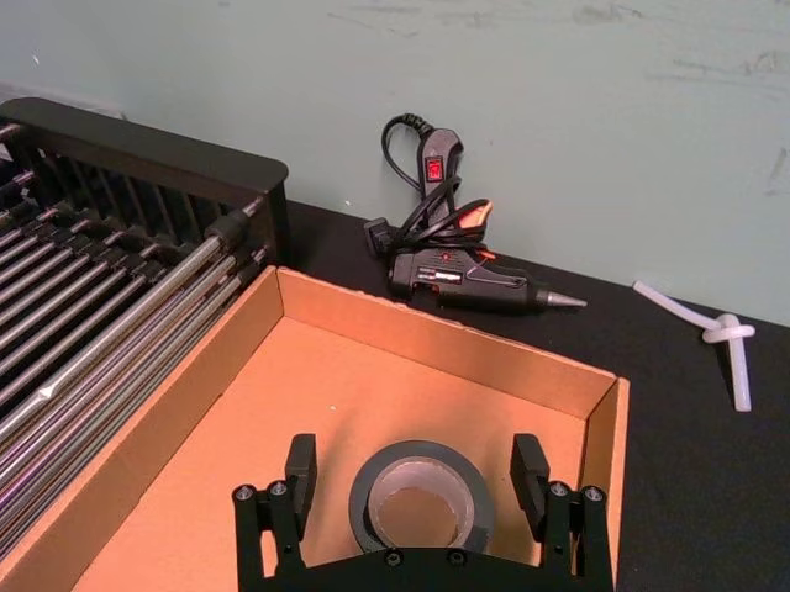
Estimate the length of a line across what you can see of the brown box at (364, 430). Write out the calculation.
Physical span ≈ 21.6 cm
Edges: (121, 430), (625, 430)
Span in the image = 625 − 121 = 504 px
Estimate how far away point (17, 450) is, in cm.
16.9
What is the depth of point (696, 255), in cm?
30.3
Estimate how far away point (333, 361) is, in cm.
28.7
